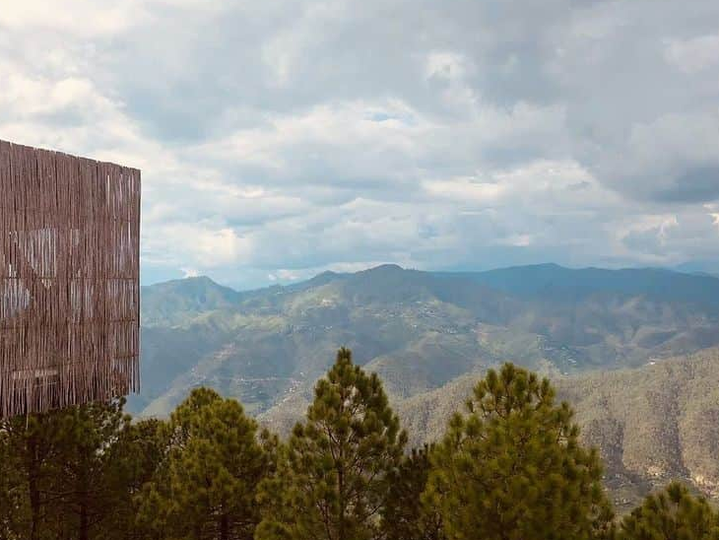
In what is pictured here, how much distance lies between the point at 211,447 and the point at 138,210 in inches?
245

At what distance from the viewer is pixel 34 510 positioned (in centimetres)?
1633

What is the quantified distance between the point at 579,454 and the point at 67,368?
9823 mm

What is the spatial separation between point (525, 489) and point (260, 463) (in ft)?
27.2

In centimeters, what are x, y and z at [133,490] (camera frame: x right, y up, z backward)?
(-671, -649, -1790)

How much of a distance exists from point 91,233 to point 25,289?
73.6 inches

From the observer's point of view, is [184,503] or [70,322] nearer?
[70,322]

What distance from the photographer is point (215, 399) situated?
699 inches

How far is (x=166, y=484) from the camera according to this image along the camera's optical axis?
55.6 ft

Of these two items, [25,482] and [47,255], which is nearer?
[47,255]

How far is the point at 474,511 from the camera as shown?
32.7ft

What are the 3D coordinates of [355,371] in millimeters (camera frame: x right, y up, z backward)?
(-122, -2047, -12522)

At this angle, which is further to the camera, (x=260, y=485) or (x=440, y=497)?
(x=260, y=485)

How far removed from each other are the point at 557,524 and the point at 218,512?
912 centimetres

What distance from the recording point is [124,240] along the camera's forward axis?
1346 centimetres

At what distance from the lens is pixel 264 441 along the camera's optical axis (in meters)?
16.8

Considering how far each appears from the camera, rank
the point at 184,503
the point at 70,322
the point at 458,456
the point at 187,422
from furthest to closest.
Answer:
the point at 187,422
the point at 184,503
the point at 70,322
the point at 458,456

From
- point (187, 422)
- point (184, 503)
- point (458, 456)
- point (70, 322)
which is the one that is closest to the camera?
point (458, 456)

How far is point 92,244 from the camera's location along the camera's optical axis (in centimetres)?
1271

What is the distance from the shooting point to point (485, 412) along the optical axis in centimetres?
1135

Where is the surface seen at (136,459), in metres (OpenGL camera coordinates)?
(-6.62, -5.59, -17.86)

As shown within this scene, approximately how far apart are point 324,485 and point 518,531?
3.95 m

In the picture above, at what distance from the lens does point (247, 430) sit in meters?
15.9
